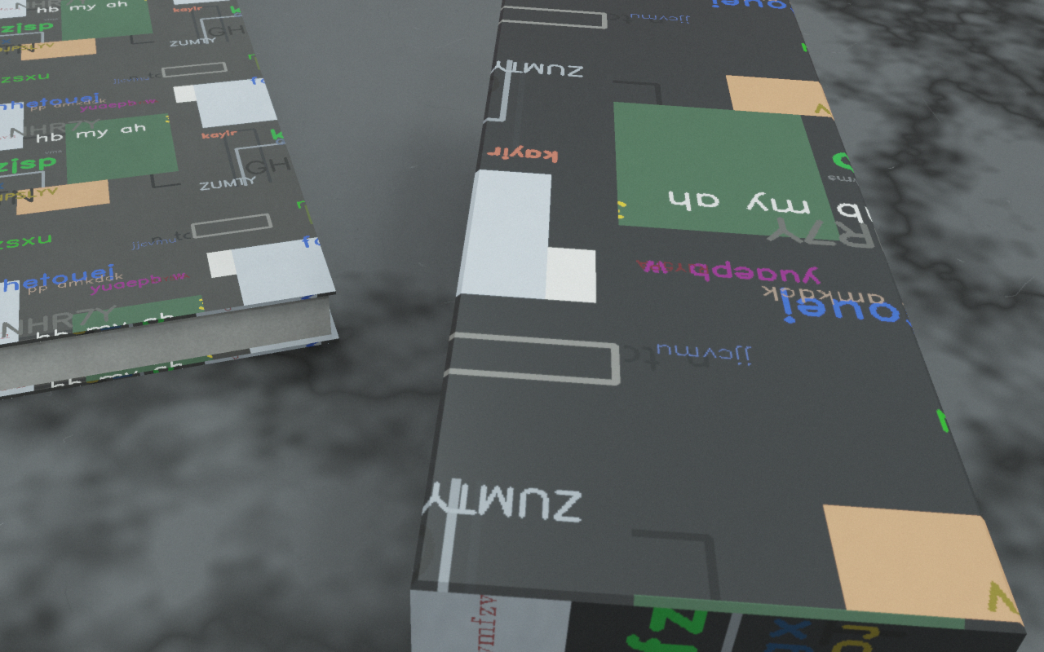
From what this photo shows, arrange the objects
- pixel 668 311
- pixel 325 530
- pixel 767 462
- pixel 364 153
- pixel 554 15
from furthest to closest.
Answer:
pixel 364 153, pixel 554 15, pixel 325 530, pixel 668 311, pixel 767 462

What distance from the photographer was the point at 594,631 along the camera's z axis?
12.4 cm

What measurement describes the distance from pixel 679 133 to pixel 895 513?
3.76 inches

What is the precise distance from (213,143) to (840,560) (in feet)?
0.759

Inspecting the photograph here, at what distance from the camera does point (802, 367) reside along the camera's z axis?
153 millimetres

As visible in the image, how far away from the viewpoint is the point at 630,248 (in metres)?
0.174

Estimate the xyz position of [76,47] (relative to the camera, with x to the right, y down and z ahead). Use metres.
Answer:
(-0.144, -0.090, 0.345)

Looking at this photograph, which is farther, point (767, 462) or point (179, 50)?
point (179, 50)

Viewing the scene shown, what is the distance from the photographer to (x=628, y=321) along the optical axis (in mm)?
159

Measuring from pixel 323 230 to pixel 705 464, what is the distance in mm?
187

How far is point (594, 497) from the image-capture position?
5.18 inches

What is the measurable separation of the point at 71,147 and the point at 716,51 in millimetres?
180

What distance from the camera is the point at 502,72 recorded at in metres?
0.221

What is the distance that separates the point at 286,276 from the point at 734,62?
0.115 m

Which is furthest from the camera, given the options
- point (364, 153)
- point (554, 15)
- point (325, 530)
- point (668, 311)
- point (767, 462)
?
point (364, 153)

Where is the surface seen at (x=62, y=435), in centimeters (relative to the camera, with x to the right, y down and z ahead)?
(-10.1, 2.4, 23.4)

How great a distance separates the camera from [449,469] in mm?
134

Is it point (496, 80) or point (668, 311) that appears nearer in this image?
point (668, 311)

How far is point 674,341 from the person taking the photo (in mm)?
156

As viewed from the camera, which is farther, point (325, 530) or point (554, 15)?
point (554, 15)

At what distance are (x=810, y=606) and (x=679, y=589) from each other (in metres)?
0.015

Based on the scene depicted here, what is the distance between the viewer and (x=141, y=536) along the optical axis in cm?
21.4

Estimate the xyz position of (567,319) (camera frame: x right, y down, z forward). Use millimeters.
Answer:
(7, -1, 159)
